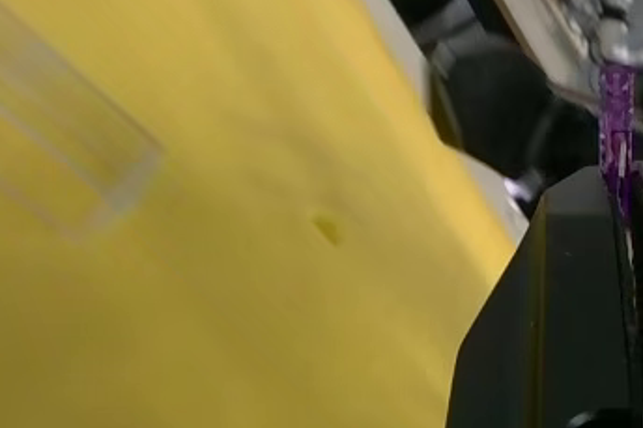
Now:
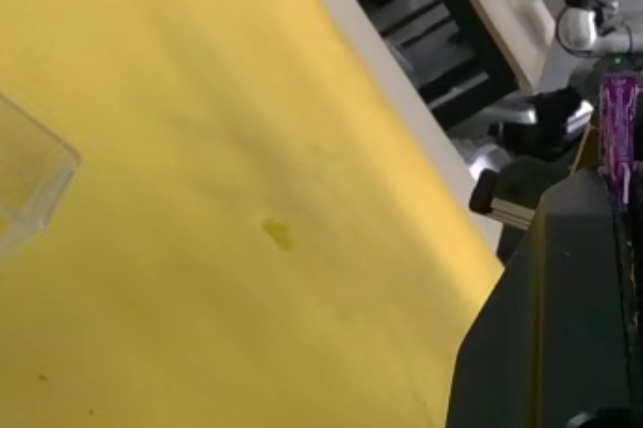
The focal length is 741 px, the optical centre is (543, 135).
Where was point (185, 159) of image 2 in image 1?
[246, 155]
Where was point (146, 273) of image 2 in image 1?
[213, 256]
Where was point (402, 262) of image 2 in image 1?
[441, 264]
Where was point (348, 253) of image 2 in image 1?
[391, 252]
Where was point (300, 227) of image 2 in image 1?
[347, 224]
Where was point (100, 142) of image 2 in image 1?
[172, 135]
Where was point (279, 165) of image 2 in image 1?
[329, 166]
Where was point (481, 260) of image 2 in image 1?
hidden
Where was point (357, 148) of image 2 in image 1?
[400, 154]
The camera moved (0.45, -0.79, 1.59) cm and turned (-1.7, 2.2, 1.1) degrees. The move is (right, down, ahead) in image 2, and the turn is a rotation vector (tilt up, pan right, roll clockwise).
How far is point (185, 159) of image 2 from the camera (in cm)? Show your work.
Match in image 1: (246, 155)
Lens distortion: small
Without the rotation = (246, 155) rotated by (1.7, -2.2, -1.1) degrees = (213, 139)
Shift in x = 213 - 185 = 28 px
Pixels from centre = 213 - 543 = -330 px
Depth = (focal length × move right - pixels from centre × move ahead) / shift = (741 × 0.45 - (-330) × 1.59) / 28 = (333.45 - (-524.7)) / 28 = 858.15 / 28 = 30.6 cm
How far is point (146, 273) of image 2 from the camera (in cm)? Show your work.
Match in image 1: (213, 256)
Lens distortion: small
Without the rotation = (213, 256) rotated by (1.7, -2.2, -1.1) degrees = (182, 242)
Shift in x = 182 - 146 = 36 px
Pixels from centre = 182 - 543 = -361 px
Depth = (focal length × move right - pixels from centre × move ahead) / shift = (741 × 0.45 - (-361) × 1.59) / 36 = (333.45 - (-573.99)) / 36 = 907.44 / 36 = 25.2 cm
